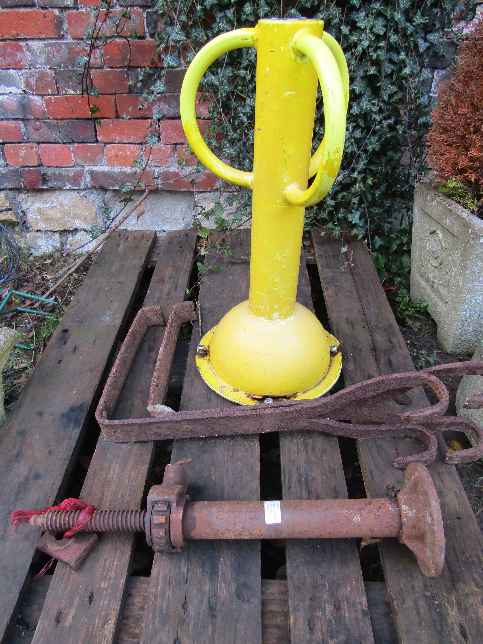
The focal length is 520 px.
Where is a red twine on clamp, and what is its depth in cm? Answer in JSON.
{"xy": [62, 506], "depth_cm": 87.3}
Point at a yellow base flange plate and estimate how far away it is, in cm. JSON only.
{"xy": [252, 398], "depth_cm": 108.3}
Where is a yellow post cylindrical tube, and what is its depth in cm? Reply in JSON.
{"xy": [279, 207], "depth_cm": 94.9}
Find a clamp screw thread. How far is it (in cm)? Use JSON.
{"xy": [94, 521], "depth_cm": 85.0}
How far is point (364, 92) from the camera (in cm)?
142.5
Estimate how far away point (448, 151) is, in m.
1.236
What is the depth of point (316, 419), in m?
1.001
